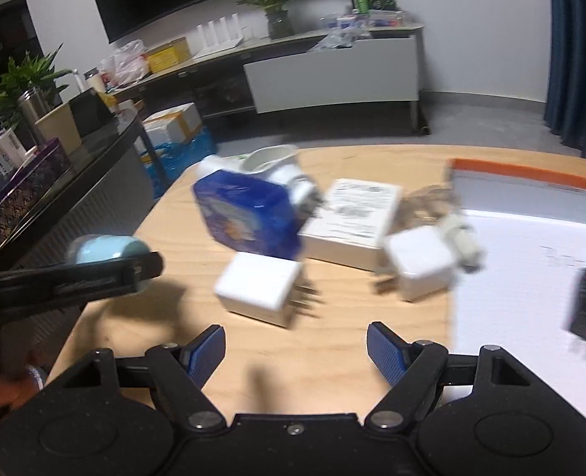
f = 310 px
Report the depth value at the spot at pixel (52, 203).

Around 13.4 inches

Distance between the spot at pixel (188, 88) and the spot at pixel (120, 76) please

Around 14.8 inches

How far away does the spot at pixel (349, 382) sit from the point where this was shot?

Around 6.2 inches

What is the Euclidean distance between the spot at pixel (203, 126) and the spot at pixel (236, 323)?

Around 47.5 inches

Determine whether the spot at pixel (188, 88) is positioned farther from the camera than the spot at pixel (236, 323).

Yes

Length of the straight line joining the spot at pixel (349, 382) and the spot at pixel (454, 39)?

Around 58.9 inches

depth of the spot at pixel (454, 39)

Around 41.5 inches

